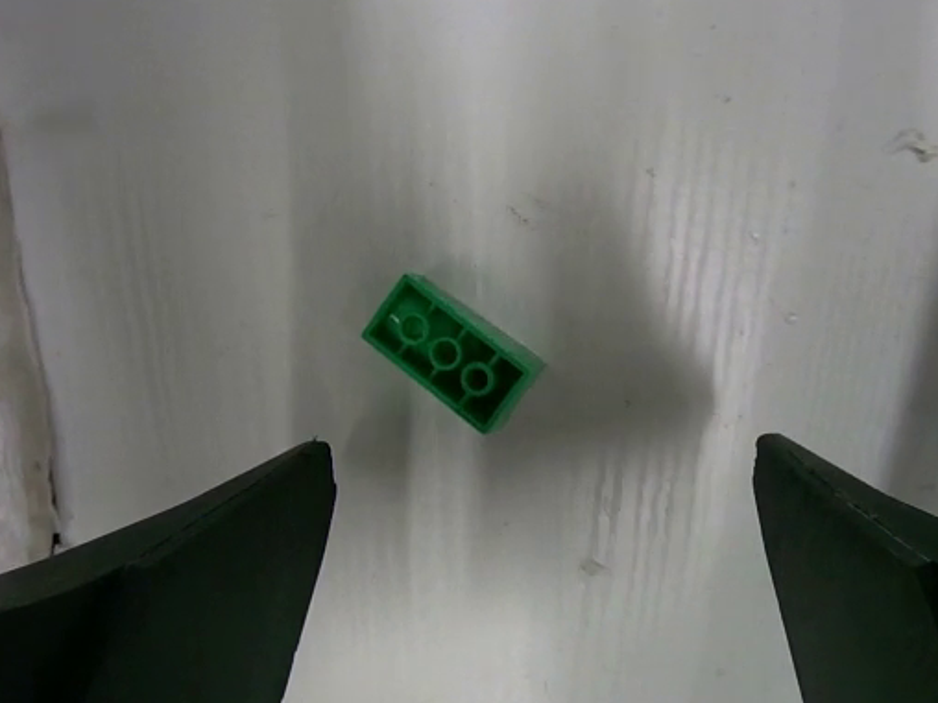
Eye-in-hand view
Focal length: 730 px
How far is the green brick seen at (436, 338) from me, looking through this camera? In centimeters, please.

~14.3 cm

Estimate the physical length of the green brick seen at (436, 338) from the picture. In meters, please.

~0.032 m

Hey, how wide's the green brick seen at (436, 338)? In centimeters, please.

~1.8 cm

